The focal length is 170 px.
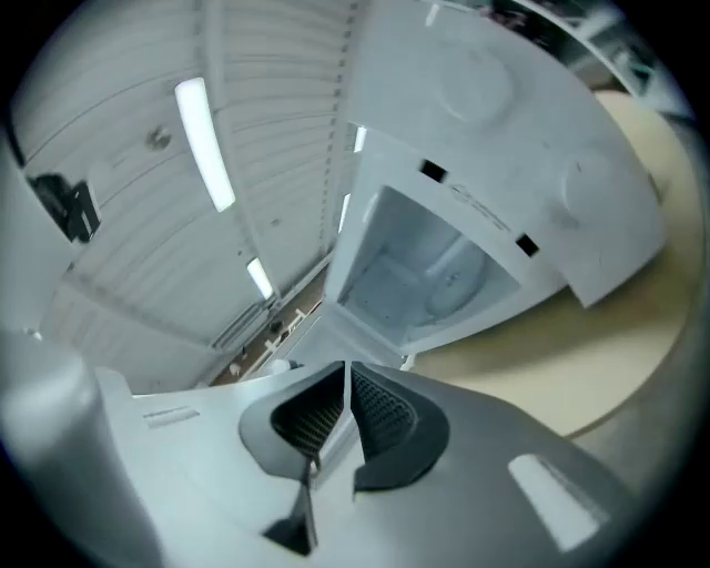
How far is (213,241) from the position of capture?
1.90 m

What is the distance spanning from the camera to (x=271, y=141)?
1645mm

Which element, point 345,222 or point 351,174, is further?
point 351,174

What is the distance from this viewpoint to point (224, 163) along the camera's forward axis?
3.992 feet

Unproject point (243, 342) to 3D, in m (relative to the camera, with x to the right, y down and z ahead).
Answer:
(-2.671, 1.511, 3.595)

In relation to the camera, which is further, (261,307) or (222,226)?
(261,307)

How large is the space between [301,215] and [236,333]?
115.75 inches

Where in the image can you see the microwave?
[500,134]

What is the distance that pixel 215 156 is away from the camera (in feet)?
3.33

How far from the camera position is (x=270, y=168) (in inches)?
75.89

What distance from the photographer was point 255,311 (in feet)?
11.67

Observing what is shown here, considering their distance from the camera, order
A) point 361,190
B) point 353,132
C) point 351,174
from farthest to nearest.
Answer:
point 351,174, point 353,132, point 361,190

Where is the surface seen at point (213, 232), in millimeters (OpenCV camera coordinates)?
(-1844, -651, 1823)

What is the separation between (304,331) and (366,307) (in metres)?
0.16

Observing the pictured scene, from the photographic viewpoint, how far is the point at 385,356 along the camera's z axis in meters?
0.36

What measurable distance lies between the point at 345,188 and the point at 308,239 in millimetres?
1572

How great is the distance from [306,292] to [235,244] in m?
2.47

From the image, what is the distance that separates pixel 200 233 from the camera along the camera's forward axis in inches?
64.81
